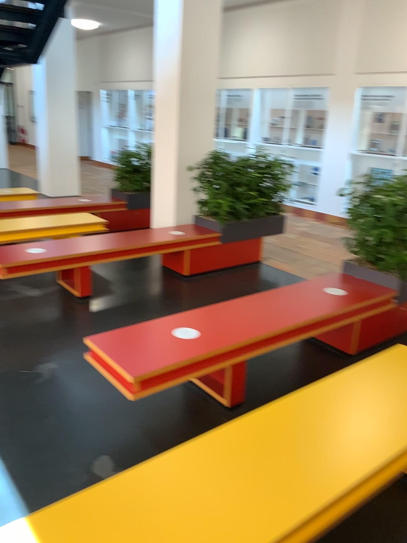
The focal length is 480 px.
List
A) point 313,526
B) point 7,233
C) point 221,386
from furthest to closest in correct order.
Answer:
point 7,233, point 221,386, point 313,526

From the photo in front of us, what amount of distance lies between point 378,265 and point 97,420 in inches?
92.5

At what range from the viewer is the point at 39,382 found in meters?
2.93

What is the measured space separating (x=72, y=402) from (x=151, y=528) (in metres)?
1.46

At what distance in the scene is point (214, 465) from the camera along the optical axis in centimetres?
169

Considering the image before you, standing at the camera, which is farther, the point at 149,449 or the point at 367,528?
the point at 149,449

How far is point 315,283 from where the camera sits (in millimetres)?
3613

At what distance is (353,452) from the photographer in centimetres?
178

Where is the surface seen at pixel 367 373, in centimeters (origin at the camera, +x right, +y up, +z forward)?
(80, -49, 234)

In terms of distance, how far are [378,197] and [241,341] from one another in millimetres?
1558

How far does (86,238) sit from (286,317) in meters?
2.37

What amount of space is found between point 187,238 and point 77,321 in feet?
4.90

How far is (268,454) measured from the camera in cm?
176

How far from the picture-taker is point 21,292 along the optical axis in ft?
14.3

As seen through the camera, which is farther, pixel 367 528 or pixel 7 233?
pixel 7 233

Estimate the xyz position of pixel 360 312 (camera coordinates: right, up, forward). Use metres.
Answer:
(1.07, -0.28, 3.27)

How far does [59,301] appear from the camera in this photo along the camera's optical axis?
4199 mm

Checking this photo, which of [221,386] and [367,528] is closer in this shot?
[367,528]

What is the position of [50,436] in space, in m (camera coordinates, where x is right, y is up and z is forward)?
(-0.78, -0.84, 2.45)

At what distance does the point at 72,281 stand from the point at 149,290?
27.2 inches

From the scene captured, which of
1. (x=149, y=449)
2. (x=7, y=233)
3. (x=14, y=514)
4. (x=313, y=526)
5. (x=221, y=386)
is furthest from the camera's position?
(x=7, y=233)

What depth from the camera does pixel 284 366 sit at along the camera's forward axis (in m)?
3.23

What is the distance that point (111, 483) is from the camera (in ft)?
5.15
